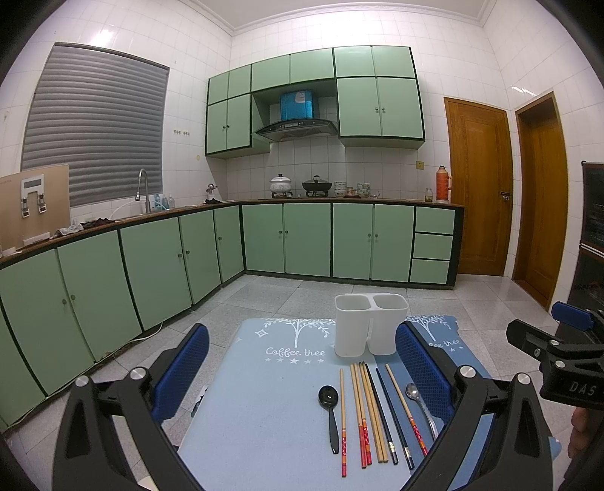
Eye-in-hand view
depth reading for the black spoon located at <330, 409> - 32cm
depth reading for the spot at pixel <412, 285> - 195cm
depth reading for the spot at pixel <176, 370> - 8cm
